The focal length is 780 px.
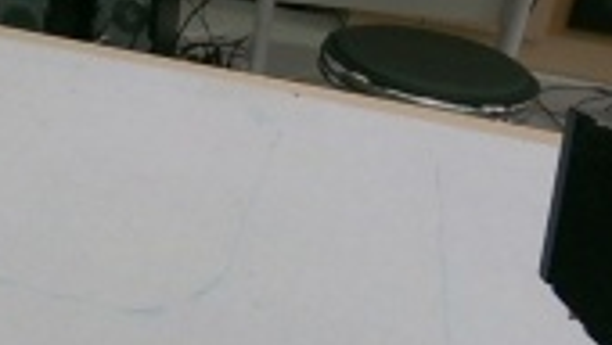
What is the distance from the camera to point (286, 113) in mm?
398

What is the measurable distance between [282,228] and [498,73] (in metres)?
0.886

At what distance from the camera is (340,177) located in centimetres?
34.2

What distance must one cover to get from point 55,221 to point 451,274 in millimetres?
140

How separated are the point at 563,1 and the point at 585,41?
0.134m

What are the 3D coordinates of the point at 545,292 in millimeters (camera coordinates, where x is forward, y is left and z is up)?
(290, -79, -40)

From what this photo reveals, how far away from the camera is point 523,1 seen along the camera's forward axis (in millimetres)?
1775

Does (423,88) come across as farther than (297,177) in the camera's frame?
Yes

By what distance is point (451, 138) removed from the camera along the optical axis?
40.0 cm

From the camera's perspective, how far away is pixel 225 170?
0.329m

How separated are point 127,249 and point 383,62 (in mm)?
869

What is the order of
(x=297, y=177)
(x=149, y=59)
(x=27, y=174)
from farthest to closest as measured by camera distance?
(x=149, y=59), (x=297, y=177), (x=27, y=174)

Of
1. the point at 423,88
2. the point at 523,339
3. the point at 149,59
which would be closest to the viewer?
the point at 523,339

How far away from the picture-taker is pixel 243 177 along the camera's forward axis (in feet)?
1.068

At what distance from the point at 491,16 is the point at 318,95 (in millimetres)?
1463

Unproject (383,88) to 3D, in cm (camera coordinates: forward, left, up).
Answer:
(105.2, -9.5, 11.1)

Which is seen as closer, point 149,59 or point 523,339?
point 523,339

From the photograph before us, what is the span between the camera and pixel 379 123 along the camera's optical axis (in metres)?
0.405

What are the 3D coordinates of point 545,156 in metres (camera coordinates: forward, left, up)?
(0.400, -0.110, 0.009)

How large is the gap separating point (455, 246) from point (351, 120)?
11.3 cm

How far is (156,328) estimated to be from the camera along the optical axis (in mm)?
231

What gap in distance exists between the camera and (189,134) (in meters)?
0.355
